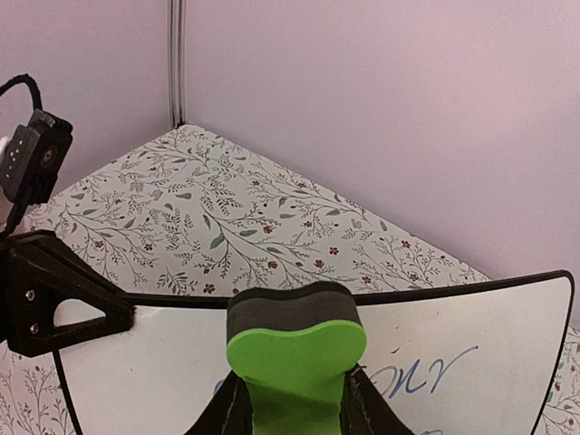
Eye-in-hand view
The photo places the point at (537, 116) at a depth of 34.7 cm.
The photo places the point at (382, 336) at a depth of 17.6 cm.
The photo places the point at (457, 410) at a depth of 19.0 cm.
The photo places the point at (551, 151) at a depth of 35.8 cm.
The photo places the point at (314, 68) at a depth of 51.8 cm.
